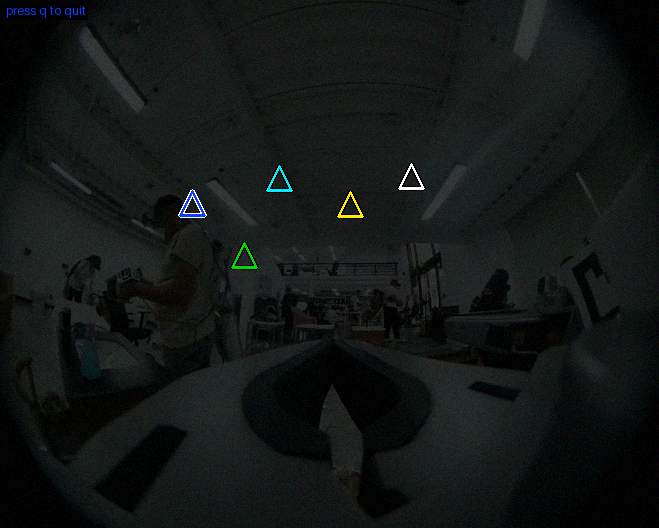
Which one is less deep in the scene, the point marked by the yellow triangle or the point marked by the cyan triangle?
the point marked by the cyan triangle
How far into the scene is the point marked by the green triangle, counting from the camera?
12.2ft
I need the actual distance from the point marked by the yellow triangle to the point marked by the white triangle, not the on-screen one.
3.4ft
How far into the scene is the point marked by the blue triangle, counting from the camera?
6.8ft
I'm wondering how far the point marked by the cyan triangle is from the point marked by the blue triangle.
5.9ft
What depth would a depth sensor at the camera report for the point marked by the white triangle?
5.9ft
